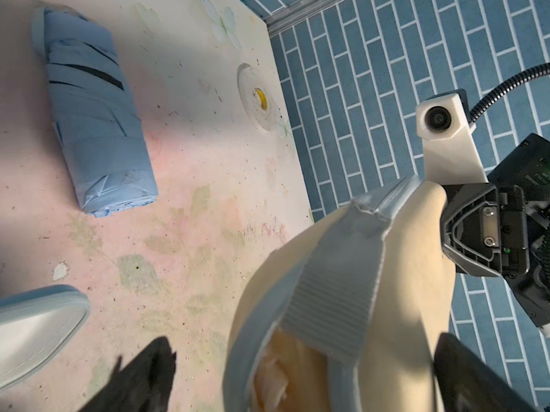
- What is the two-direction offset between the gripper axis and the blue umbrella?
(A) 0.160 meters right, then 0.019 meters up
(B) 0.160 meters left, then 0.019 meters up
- B
